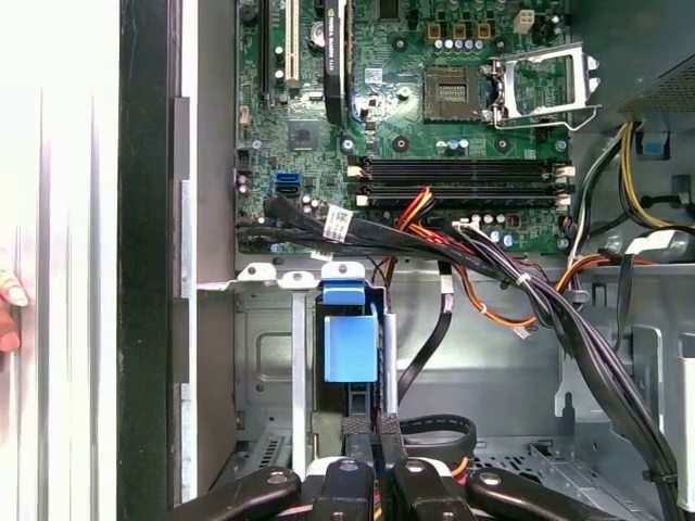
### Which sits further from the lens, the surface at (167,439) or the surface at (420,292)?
the surface at (420,292)

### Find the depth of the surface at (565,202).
0.293m

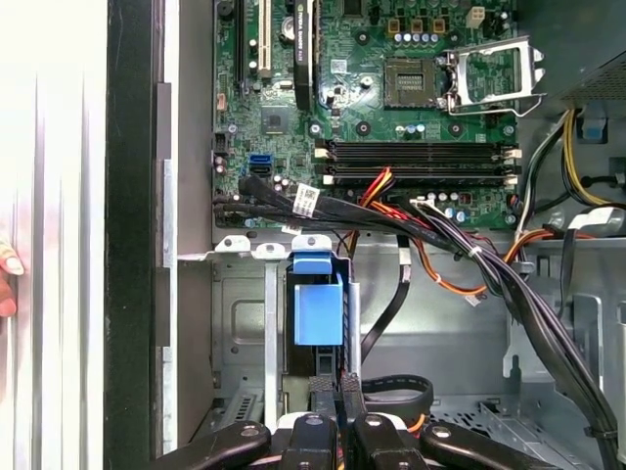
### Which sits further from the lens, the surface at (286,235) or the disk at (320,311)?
the surface at (286,235)

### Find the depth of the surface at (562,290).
0.236m

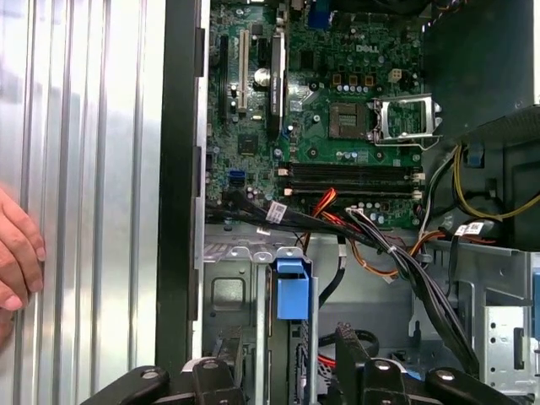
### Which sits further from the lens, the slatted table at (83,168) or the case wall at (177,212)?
the slatted table

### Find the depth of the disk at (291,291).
0.222m

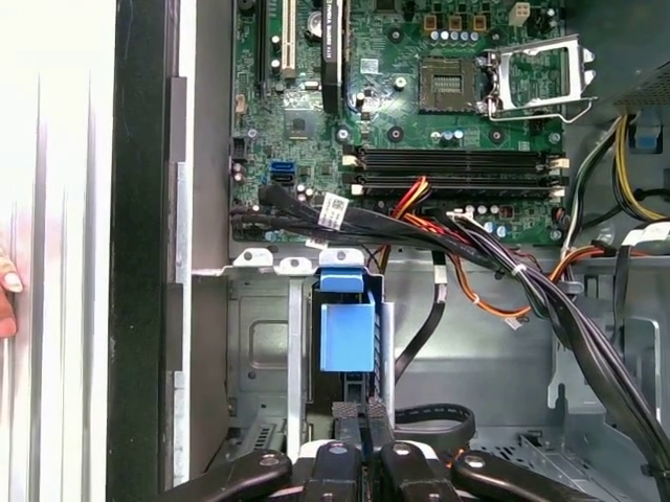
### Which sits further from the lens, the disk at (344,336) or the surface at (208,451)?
the surface at (208,451)

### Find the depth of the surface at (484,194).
0.288m

